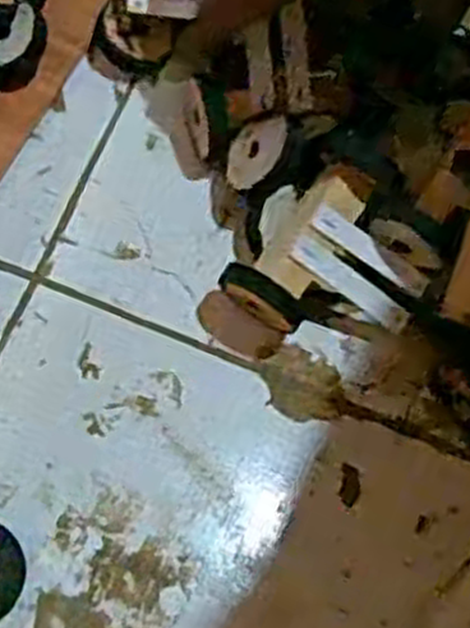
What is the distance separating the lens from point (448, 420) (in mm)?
527

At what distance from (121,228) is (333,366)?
148 millimetres

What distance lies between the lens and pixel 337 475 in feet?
1.669

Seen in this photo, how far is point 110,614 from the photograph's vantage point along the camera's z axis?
46.0cm

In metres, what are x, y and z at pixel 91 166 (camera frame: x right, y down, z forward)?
(-0.088, -0.090, 0.557)

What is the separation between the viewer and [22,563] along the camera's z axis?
45.3 cm

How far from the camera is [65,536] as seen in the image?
0.469 metres

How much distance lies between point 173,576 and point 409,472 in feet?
0.464

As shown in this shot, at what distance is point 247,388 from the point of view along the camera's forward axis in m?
0.519

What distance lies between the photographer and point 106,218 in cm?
54.6

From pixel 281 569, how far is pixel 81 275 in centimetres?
19.8

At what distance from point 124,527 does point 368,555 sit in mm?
129

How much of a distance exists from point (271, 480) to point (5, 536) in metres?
0.146

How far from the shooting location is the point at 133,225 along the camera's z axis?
1.794 feet

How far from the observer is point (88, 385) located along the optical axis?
50.3 cm

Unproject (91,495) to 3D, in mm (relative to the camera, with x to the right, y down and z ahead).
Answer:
(-76, 96, 479)

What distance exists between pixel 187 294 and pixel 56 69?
16.8cm

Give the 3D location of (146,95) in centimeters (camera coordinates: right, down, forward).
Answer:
(-5.6, -13.7, 57.5)
